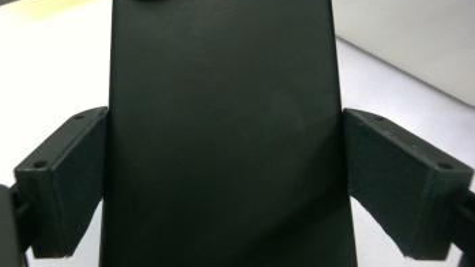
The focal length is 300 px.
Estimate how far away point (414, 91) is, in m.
0.280
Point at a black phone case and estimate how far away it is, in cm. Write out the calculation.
Position in the image: (226, 196)
Edges: (110, 103), (339, 103)
Apparent size = 339 − 110 = 229 px
Physical size ≈ 6.9 cm
Depth = focal length × physical size ÷ apparent size = 300 × 6.9 ÷ 229 = 9.0 cm
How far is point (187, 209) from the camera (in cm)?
8.6
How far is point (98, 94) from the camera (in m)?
0.260
